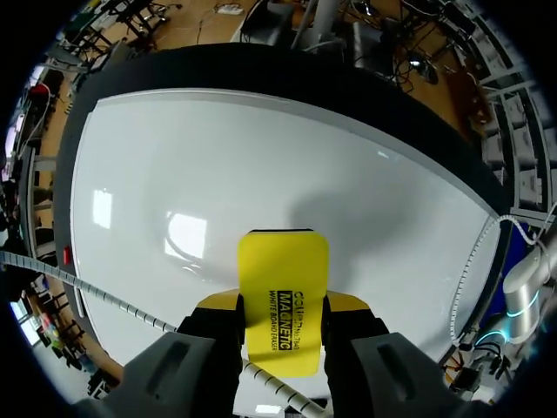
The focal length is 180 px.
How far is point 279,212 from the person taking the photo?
16.8cm

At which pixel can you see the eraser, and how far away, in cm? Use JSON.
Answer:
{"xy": [284, 300], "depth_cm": 9.0}

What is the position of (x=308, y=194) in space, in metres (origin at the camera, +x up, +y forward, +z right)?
(0.017, 0.167, 0.023)

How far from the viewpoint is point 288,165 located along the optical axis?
0.163 m

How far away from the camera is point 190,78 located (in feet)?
0.486

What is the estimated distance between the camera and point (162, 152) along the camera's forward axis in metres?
0.157

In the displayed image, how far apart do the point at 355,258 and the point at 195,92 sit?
0.246 m

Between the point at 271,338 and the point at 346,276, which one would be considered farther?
the point at 346,276

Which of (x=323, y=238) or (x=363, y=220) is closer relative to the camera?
(x=323, y=238)

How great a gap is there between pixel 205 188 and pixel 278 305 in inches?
4.93

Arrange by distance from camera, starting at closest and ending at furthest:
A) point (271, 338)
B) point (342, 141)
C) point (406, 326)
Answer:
point (271, 338) < point (342, 141) < point (406, 326)

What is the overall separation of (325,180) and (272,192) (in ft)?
0.165

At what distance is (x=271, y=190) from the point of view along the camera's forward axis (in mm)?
165

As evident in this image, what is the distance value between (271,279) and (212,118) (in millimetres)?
157

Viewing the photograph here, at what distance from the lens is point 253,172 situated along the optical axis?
0.535ft

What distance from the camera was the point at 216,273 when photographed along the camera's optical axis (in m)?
0.172

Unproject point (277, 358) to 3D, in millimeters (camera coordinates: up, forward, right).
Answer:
(-89, 87, -4)

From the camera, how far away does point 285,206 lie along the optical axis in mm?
167
